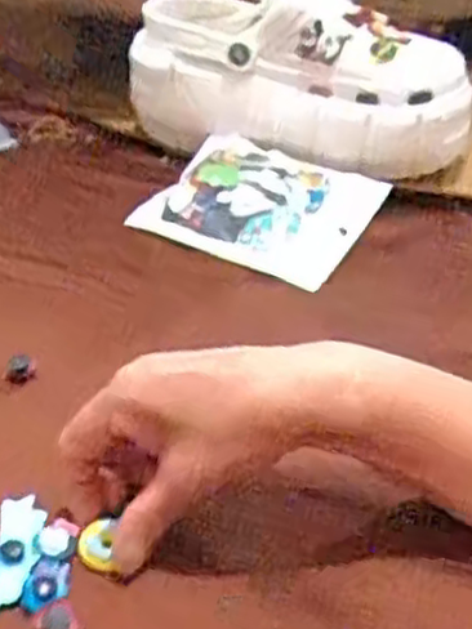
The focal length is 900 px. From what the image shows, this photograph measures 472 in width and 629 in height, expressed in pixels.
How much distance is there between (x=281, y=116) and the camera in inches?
25.10

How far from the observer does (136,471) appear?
41.3 cm

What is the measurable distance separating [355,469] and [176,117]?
0.37 metres

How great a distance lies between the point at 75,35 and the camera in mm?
712

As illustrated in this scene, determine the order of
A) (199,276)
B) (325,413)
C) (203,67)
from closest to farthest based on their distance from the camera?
(325,413) < (199,276) < (203,67)

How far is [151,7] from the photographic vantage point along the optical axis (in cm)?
65.7

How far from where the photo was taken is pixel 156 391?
0.37 m

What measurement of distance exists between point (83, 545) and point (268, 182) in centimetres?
29.1

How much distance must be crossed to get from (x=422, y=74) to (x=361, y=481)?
33.7 cm

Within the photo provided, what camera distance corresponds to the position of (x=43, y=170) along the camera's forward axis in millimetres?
674

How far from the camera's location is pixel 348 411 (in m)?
0.37

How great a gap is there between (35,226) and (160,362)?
0.876ft

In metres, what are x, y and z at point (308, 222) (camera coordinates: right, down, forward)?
(0.048, -0.060, 0.595)

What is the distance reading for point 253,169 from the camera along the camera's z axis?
60.5 cm

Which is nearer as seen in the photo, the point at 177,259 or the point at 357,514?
the point at 357,514

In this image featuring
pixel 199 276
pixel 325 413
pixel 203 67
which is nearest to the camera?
pixel 325 413

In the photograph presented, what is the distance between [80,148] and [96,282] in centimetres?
17.0

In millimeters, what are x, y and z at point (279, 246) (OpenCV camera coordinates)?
(28, -43, 575)

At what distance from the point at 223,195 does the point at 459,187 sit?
16.9cm

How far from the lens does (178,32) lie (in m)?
0.65

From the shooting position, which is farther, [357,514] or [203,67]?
[203,67]

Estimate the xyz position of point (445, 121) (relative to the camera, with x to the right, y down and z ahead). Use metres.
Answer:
(0.144, -0.131, 0.616)

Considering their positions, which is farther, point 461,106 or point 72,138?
point 72,138
